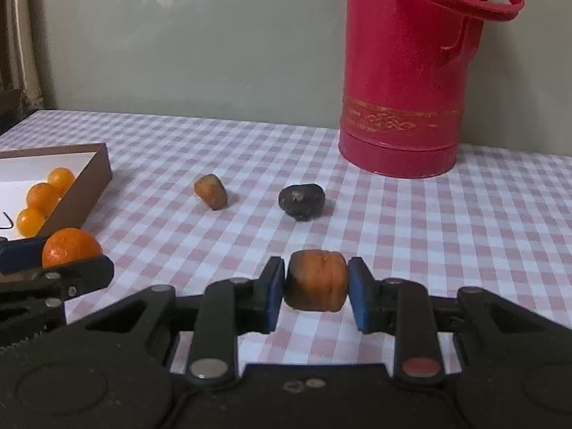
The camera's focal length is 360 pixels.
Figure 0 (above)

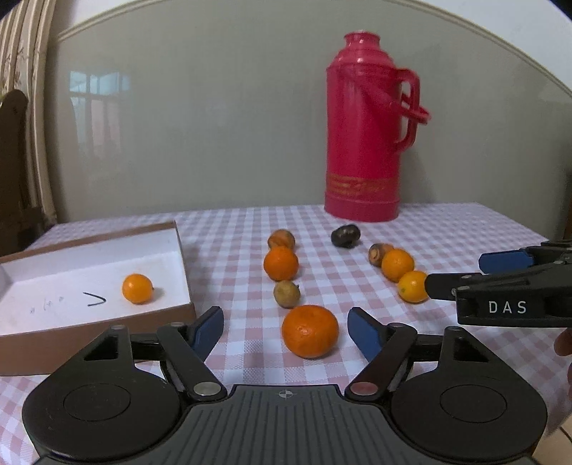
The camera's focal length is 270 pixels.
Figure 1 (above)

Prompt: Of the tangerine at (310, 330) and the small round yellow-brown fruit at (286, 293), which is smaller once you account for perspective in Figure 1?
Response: The small round yellow-brown fruit

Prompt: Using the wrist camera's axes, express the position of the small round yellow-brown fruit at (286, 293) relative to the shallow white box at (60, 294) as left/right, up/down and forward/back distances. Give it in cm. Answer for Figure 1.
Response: Right: 28.1 cm, up: 1.8 cm, back: 0.3 cm

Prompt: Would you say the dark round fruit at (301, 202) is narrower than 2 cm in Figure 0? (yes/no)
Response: No

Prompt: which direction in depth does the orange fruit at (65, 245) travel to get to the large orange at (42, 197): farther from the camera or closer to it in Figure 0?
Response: Farther

